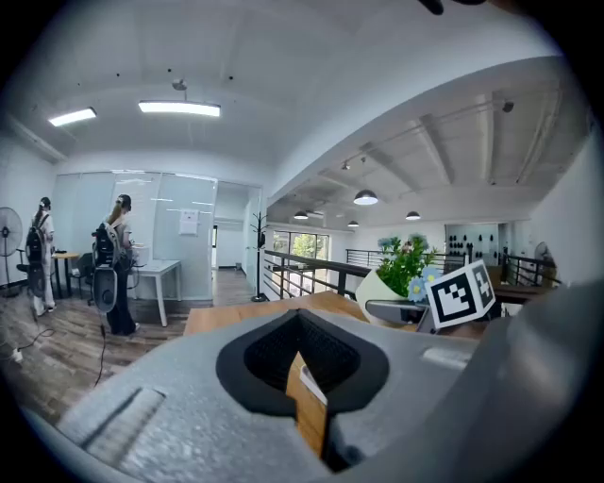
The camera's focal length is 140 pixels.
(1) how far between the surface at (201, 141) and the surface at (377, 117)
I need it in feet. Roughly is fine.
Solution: 11 ft.
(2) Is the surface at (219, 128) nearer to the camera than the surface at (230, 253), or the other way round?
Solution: The surface at (219, 128).
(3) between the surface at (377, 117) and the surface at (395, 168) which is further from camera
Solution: The surface at (395, 168).
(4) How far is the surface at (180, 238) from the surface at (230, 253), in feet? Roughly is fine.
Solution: 12 ft.
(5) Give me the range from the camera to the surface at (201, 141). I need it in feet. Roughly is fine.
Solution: 7 ft.
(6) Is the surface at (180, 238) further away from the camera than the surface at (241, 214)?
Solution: No.
